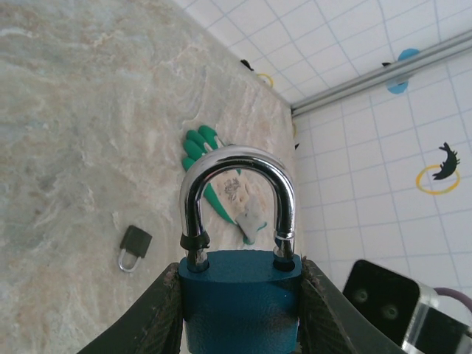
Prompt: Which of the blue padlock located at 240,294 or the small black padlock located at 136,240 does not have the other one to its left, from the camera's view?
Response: the small black padlock

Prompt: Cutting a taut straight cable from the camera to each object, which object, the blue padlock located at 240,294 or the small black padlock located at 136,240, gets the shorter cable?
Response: the blue padlock

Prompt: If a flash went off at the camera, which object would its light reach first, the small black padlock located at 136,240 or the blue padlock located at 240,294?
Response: the blue padlock

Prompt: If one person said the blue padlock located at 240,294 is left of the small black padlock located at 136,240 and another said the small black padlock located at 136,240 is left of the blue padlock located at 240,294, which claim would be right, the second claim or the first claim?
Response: the second claim

